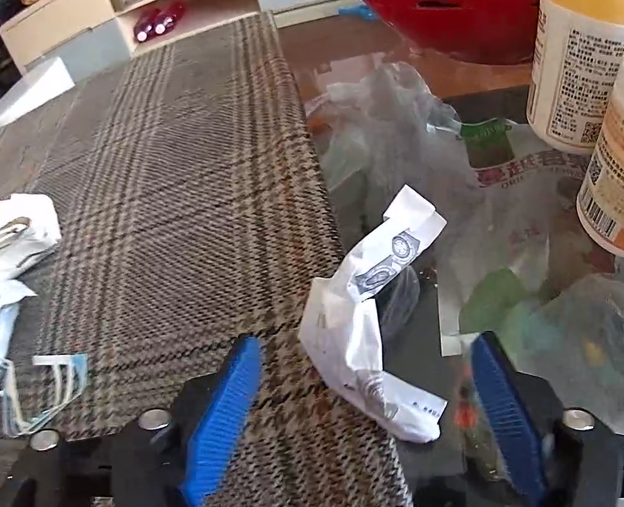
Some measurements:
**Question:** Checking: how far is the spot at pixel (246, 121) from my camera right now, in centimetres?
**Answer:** 24.1 cm

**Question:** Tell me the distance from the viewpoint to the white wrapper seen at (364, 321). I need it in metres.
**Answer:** 0.110 m

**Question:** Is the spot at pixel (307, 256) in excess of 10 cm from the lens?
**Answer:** yes

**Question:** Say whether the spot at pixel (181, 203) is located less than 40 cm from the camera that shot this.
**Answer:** yes

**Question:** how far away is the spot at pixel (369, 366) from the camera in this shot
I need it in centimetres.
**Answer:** 10.8 cm

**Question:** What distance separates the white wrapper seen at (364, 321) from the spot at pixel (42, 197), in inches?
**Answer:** 9.0 in

